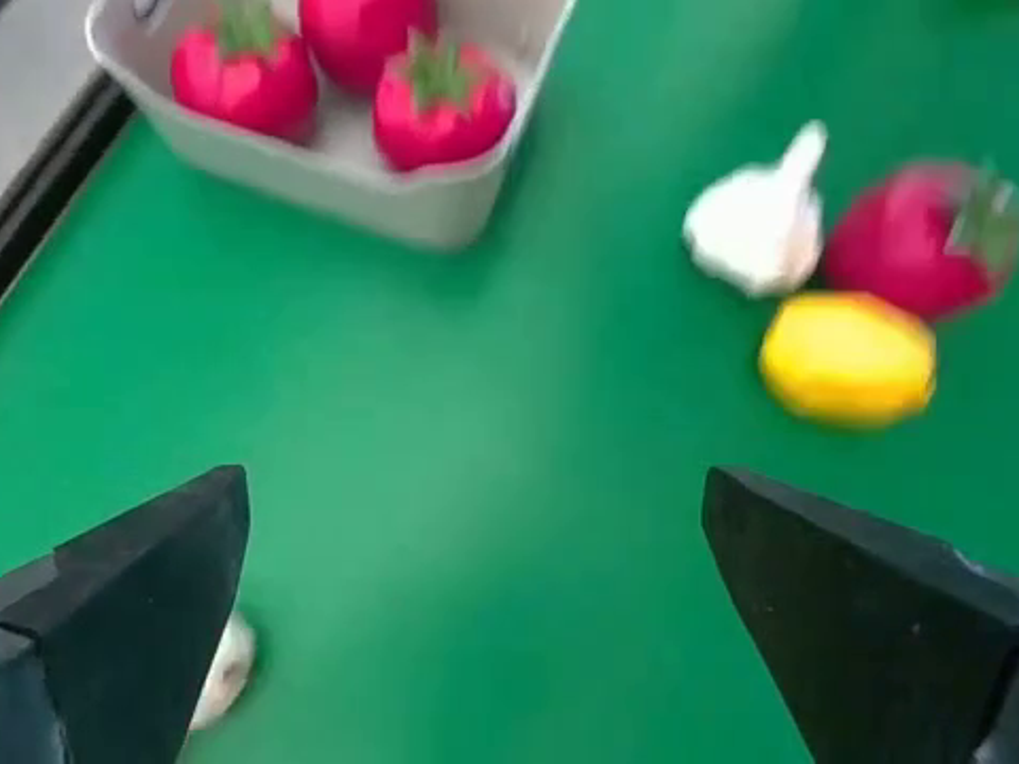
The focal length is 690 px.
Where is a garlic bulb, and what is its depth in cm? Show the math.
Position in the image: (752, 223)
Opposite edges: (742, 168), (810, 275)
Span in the image = √((810 − 742)² + (275 − 168)²) = 127 px
Actual span ≈ 5.9 cm
Distance = focal length × actual span ÷ span in the image = 690 × 5.9 ÷ 127 = 32.1 cm
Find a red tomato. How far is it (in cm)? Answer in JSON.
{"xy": [351, 45], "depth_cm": 32.5}
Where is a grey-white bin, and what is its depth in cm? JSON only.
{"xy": [425, 204], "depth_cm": 30.5}
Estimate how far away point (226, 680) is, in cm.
27.5
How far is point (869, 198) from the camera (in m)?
0.299
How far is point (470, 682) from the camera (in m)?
0.294
